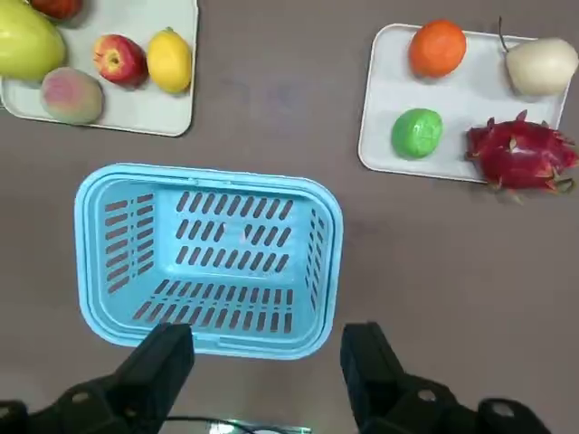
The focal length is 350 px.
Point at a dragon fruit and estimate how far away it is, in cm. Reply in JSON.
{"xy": [519, 155], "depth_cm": 47.6}
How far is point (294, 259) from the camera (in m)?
0.605
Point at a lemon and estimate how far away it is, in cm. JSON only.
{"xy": [169, 61], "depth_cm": 48.9}
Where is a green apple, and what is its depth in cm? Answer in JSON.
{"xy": [417, 133], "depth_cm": 49.2}
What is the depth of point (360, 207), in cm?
58.3
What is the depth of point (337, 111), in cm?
55.2
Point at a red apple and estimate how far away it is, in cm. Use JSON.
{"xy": [121, 61], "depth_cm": 49.2}
